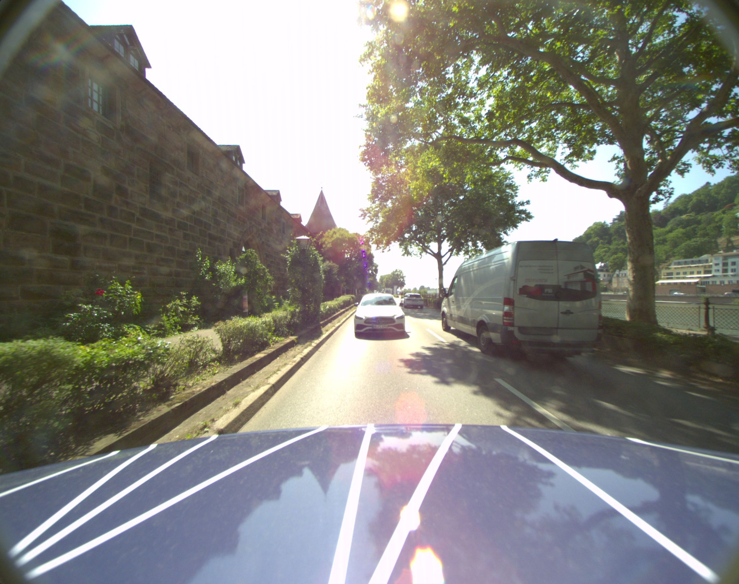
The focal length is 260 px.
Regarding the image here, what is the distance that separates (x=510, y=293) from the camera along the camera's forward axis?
16.9 ft

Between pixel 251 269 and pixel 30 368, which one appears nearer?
pixel 30 368

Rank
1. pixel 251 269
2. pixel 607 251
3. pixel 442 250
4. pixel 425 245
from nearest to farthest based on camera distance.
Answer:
pixel 607 251, pixel 251 269, pixel 442 250, pixel 425 245

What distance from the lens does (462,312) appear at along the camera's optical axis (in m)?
7.79

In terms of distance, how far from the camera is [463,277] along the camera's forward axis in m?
8.06

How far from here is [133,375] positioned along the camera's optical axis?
8.42 ft

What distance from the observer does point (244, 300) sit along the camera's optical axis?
12457mm

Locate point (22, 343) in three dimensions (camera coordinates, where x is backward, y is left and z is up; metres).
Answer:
(-5.80, 7.79, -1.09)

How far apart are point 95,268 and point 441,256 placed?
29.3 meters

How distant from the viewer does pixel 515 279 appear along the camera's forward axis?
498cm

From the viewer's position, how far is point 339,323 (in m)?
12.5

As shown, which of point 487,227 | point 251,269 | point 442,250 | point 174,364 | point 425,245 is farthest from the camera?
point 425,245

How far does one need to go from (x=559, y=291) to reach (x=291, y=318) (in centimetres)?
653

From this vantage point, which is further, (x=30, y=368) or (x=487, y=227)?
(x=487, y=227)

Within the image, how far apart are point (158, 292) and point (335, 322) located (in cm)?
726

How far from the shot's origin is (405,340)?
29.1 feet

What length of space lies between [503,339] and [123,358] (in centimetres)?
596

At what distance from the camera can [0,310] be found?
586 centimetres

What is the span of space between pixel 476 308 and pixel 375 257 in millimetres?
32130

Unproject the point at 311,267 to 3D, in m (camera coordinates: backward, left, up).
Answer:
(-9.59, 2.19, 1.00)

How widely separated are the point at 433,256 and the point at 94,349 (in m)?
30.6

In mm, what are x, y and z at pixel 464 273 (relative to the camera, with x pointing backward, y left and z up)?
(-8129, -2913, 673)
